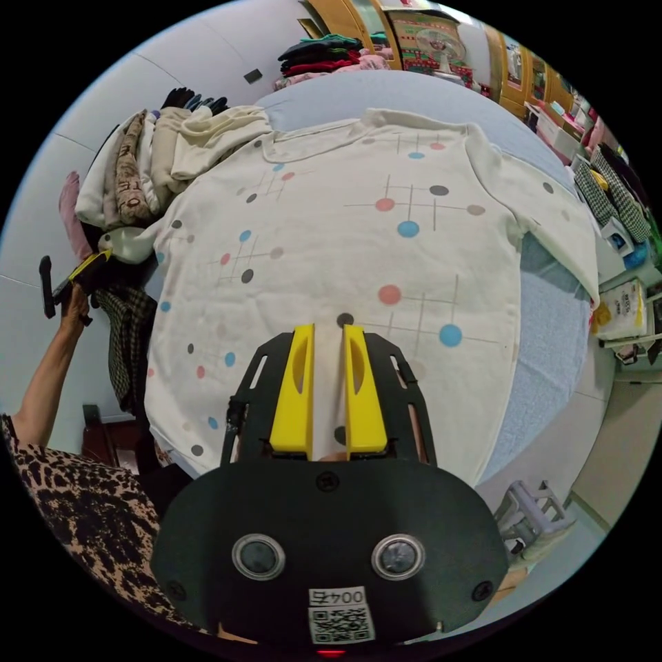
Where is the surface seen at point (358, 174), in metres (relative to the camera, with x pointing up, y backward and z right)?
(0.185, -0.172, 0.031)

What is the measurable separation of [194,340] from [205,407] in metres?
0.091

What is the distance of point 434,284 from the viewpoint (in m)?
0.141

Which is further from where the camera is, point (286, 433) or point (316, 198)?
point (316, 198)

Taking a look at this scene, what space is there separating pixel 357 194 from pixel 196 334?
26.3 centimetres

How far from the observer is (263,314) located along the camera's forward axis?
0.630 feet

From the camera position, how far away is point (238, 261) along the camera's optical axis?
211mm

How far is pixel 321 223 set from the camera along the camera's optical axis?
6.93 inches

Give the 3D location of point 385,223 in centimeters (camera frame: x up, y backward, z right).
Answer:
(10.5, -15.6, 5.0)

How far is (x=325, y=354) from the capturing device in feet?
0.544

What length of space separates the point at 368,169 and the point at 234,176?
243mm

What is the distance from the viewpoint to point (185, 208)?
0.264 metres

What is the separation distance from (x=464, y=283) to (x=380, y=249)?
0.078m

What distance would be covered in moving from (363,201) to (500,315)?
166 millimetres

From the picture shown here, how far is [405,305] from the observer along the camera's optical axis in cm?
14.9

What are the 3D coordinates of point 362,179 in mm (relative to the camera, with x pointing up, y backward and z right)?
(175, -169, 34)

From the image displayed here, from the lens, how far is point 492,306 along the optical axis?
125mm

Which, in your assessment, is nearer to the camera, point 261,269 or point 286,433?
point 286,433

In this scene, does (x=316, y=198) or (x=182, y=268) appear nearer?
(x=316, y=198)

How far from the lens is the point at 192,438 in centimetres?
21.0

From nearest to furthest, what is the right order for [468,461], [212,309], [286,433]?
[286,433]
[468,461]
[212,309]

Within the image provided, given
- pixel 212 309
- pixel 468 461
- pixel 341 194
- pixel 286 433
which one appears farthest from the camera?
pixel 212 309

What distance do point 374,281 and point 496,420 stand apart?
0.524 feet
